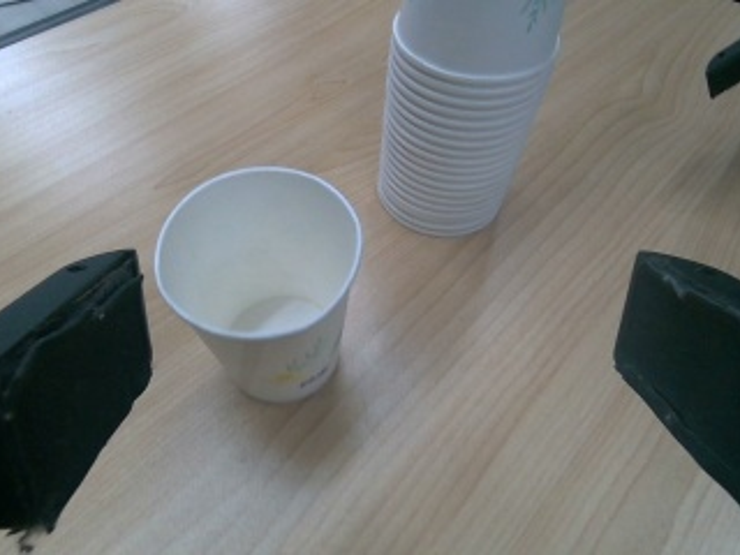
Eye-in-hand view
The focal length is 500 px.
Need depth of the table seen at (35,139) from the camera. Roughly is fine.
Answer:
0.31 metres
So which is further, pixel (200,135) or pixel (479,440)?
Answer:
pixel (200,135)
Need depth of the single paper cup seen at (260,278) from the camera. Roughly is fine.
Answer:
0.24 metres
what is distance of pixel (514,398) to the camera
Roughly is fine.
Answer:
0.23 metres
